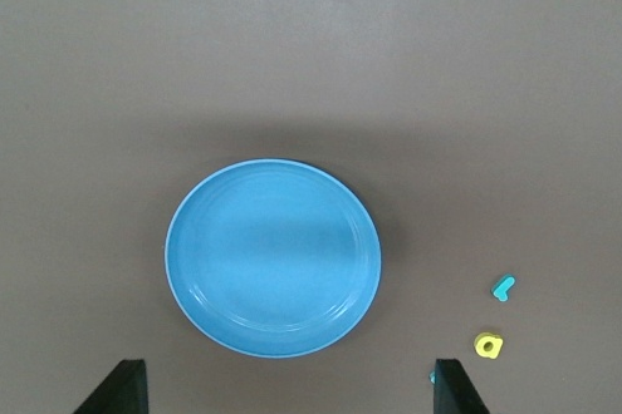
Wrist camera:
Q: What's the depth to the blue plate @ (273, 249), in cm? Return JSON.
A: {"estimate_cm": 46.7}
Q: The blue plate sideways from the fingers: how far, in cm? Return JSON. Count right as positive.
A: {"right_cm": -3.8}
